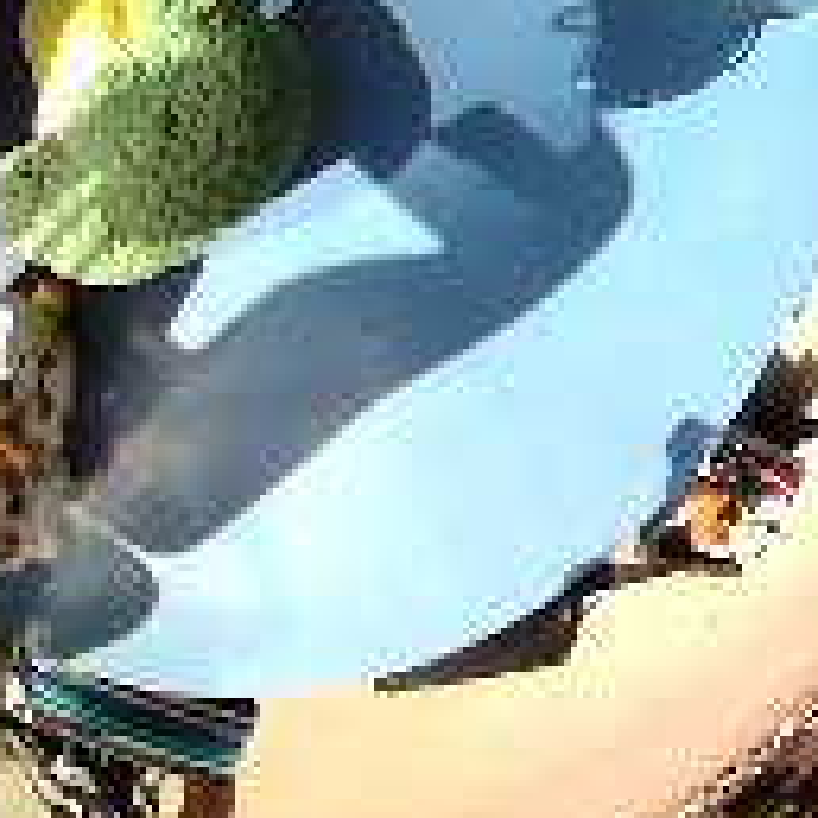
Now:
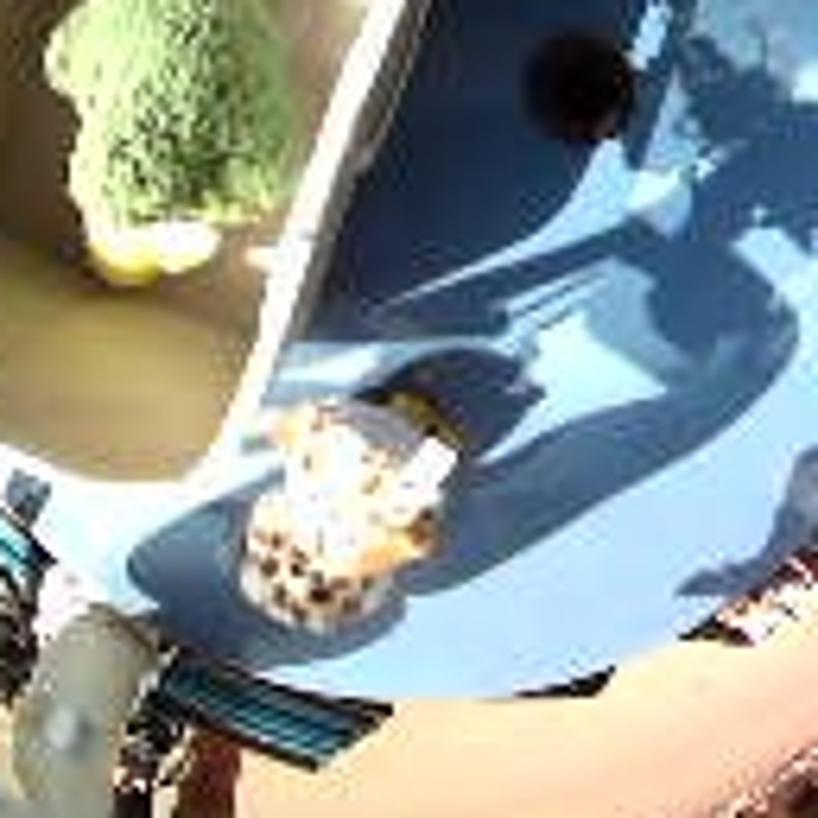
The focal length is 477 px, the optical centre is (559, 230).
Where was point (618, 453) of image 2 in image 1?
[333, 333]
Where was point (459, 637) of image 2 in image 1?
[235, 606]
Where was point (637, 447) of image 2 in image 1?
[361, 322]
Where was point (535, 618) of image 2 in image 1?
[320, 579]
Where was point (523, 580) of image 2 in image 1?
[273, 526]
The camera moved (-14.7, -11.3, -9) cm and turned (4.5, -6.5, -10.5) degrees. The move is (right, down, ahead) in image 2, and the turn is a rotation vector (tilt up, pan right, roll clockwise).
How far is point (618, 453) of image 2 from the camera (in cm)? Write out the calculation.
Same point in image 1: (333, 333)
Lens distortion: too large to triangulate
Estimated depth ≈ 33.8 cm
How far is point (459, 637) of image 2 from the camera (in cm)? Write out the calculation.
Same point in image 1: (235, 606)
Lens distortion: too large to triangulate
Estimated depth ≈ 31.3 cm
